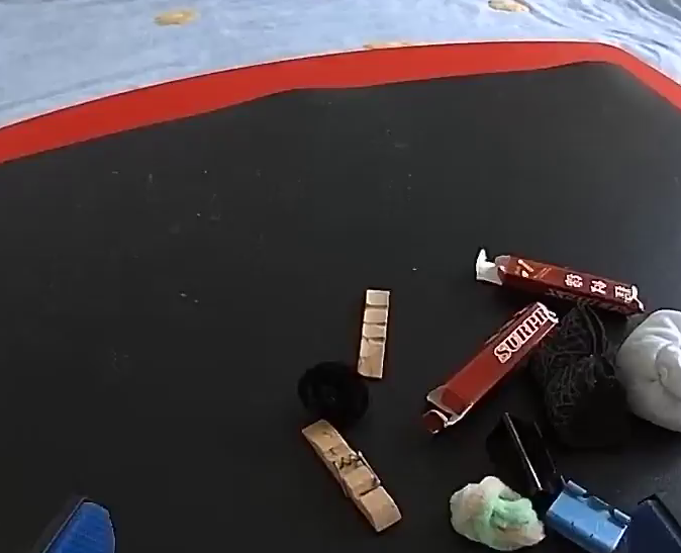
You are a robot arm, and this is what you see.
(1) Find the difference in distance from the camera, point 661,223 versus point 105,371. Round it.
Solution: 0.09 metres
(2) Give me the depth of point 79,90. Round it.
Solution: 0.68 metres
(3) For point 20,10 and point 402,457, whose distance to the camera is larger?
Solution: point 20,10
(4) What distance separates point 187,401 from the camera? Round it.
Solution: 0.28 metres
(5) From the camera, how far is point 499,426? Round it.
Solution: 0.26 metres
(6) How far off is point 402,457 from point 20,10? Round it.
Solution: 1.14 metres
